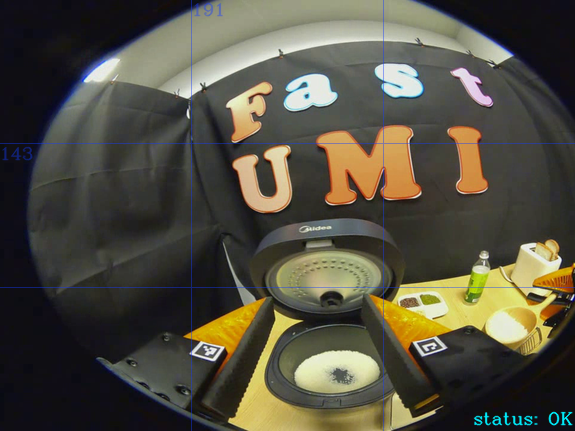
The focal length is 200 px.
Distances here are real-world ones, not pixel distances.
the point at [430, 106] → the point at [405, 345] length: 81.3 cm
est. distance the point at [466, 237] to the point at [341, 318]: 62.1 cm
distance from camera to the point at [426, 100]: 44.8 cm
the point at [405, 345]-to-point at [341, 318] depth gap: 26.5 cm
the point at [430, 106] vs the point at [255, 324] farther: The point at [430, 106]
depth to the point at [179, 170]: 84.7 cm
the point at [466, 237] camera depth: 48.9 cm
